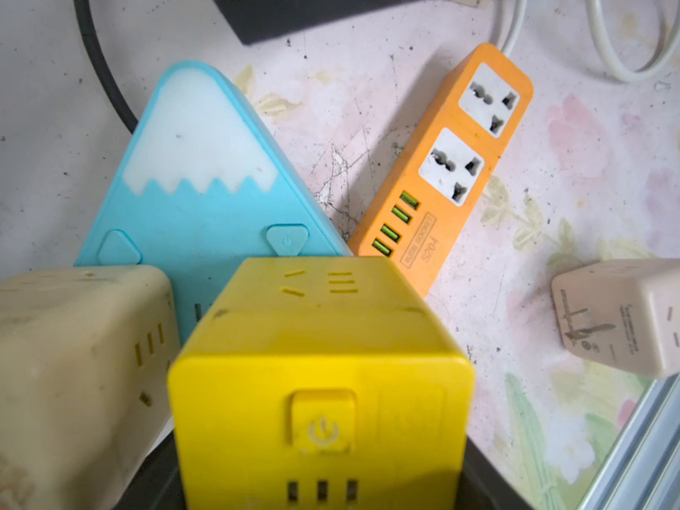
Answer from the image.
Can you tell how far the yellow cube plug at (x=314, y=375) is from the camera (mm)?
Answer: 54mm
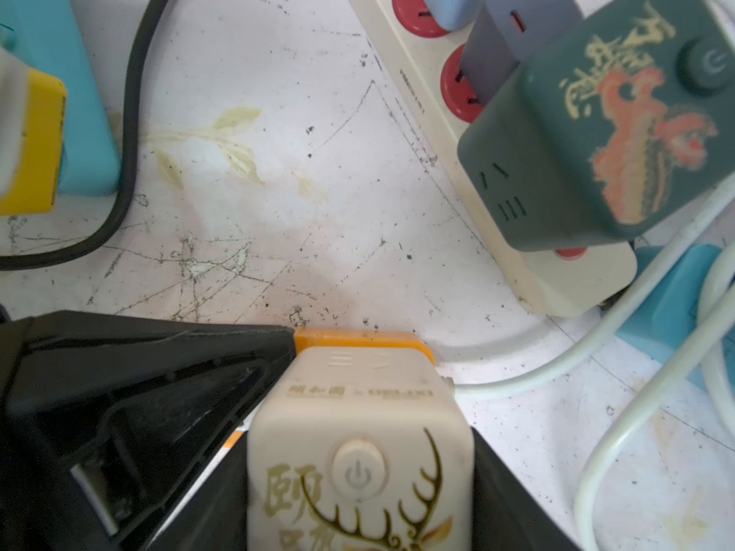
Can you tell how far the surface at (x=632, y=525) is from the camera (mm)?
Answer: 180mm
